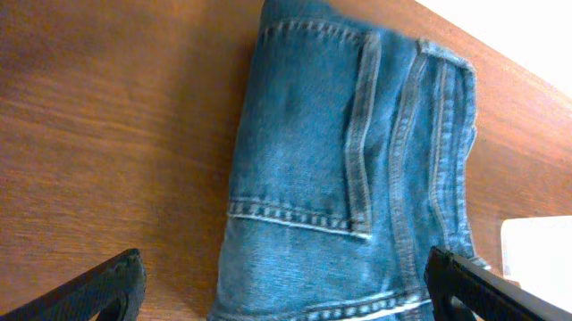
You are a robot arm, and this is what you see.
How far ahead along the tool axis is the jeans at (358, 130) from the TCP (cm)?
12.7 cm.
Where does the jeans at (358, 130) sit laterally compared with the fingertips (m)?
Right by 0.052 m.
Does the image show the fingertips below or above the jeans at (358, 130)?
Below.
